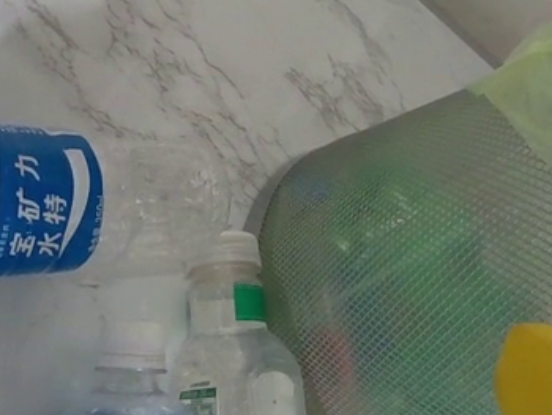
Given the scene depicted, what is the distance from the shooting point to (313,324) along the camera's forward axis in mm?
332

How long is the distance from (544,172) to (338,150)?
14.9 centimetres

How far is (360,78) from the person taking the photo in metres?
0.501

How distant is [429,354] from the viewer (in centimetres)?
28.2

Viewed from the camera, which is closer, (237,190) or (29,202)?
(29,202)

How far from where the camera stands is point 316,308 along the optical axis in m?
0.330

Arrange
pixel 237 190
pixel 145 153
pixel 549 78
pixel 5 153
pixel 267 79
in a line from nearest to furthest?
pixel 5 153 < pixel 549 78 < pixel 145 153 < pixel 237 190 < pixel 267 79

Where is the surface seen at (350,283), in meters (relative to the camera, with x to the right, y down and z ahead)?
(0.036, 0.037, 0.315)

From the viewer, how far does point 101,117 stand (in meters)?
0.328

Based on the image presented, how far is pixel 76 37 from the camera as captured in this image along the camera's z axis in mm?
324

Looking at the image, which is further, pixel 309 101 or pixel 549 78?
pixel 309 101

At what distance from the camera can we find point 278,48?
440mm

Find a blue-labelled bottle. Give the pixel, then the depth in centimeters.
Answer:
[16, 204], 22.4 centimeters

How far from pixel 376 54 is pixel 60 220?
1.172 feet

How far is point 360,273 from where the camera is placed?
1.017 ft

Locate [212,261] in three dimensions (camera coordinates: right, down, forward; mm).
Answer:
(-35, 29, 337)

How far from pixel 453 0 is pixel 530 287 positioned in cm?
46.6

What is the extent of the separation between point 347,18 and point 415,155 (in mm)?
233
